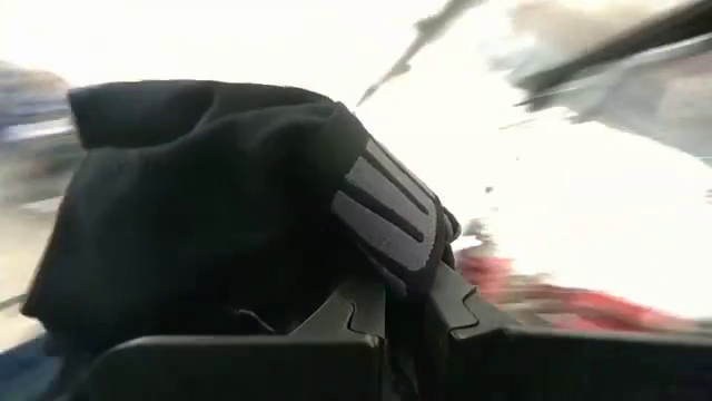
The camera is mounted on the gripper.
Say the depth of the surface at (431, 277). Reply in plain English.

The surface at (431, 277) has a depth from the camera of 8.1 cm.

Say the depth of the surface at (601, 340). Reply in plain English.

The surface at (601, 340) has a depth from the camera of 3.5 cm.

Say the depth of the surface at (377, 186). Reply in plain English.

The surface at (377, 186) has a depth from the camera of 8.6 cm.

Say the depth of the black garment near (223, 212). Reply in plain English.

The black garment near (223, 212) has a depth from the camera of 10.7 cm.

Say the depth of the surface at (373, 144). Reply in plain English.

The surface at (373, 144) has a depth from the camera of 9.1 cm.

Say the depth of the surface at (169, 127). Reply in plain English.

The surface at (169, 127) has a depth from the camera of 12.0 cm.

